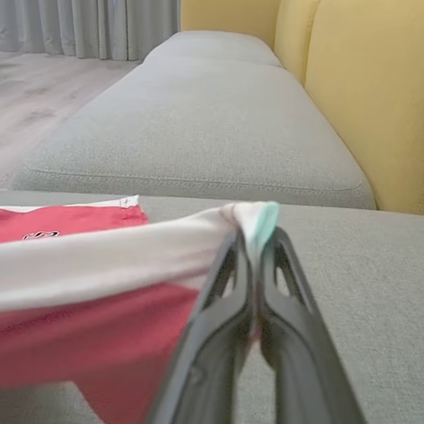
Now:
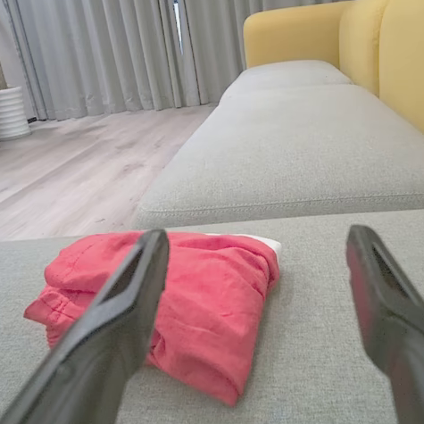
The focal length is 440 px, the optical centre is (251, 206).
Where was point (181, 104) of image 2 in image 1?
[106, 56]
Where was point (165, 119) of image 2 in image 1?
[86, 69]
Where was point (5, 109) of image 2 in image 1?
out of view
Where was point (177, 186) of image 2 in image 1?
[69, 145]
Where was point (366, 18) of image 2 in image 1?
[304, 3]
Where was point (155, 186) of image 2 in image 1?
[46, 142]
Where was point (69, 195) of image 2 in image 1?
out of view
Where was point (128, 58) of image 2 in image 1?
out of view
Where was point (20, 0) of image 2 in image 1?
out of view
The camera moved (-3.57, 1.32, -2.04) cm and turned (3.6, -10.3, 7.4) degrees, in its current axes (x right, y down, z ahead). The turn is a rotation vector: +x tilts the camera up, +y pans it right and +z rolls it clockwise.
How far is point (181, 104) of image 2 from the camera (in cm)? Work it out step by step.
Match in image 1: (106, 56)
Lens distortion: small
Without the rotation = (106, 56) rotated by (-3.6, 10.3, -7.4) degrees = (176, 106)
Disparity in x = 176 − 181 = -5 px, too small to triangulate
Depth ≈ 378.4 cm
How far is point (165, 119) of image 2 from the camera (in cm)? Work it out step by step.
Match in image 1: (86, 69)
Lens distortion: small
Without the rotation = (86, 69) rotated by (-3.6, 10.3, -7.4) degrees = (160, 121)
Disparity in x = 160 − 165 = -5 px, too small to triangulate
Depth ≈ 328.9 cm
